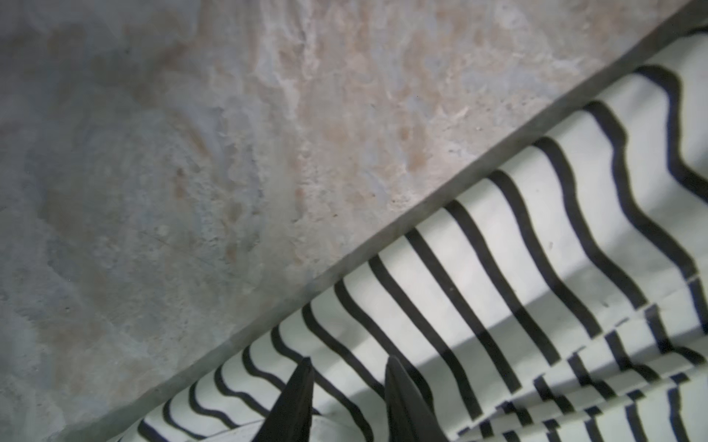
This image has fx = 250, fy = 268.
How far would the fingers have to move in a straight line to touch the fabric @ (534, 304)?
82mm
